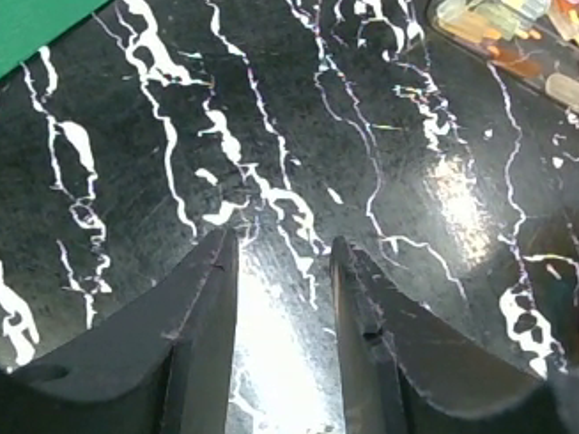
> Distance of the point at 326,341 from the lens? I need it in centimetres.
about 36.3 cm
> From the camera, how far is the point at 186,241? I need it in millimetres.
about 347 mm
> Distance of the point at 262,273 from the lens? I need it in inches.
about 14.0 in
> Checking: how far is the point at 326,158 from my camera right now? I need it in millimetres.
about 370 mm
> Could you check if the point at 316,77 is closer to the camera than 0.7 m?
yes
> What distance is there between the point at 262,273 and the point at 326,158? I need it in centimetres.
about 7.0 cm
